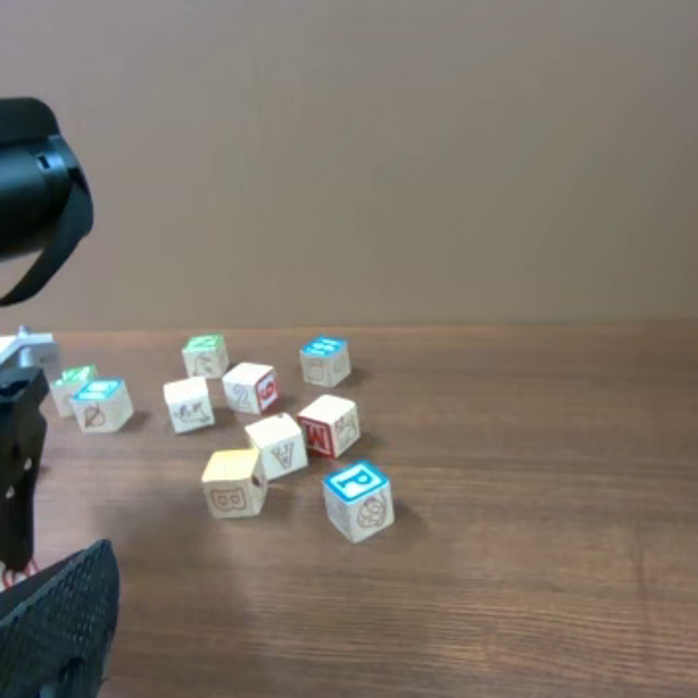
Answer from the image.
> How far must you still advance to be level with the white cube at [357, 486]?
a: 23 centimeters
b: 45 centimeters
a
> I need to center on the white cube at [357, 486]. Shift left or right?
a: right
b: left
b
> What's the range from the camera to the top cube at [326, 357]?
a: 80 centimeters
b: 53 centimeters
b
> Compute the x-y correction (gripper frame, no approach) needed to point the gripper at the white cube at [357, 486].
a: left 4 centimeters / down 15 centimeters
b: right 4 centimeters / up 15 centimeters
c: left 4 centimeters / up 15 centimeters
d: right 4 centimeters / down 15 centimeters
a
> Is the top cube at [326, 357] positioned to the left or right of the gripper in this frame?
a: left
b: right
a
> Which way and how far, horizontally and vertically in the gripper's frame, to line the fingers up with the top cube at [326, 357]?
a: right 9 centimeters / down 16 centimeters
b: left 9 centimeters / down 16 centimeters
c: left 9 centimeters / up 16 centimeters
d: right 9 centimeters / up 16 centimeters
b
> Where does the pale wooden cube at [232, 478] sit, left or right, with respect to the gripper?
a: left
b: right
a
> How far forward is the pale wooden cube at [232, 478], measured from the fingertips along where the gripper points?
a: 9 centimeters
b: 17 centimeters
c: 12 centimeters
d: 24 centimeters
d
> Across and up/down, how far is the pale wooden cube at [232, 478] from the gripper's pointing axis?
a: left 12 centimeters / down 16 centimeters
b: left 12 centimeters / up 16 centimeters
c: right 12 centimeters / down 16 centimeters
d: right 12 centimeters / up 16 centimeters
a
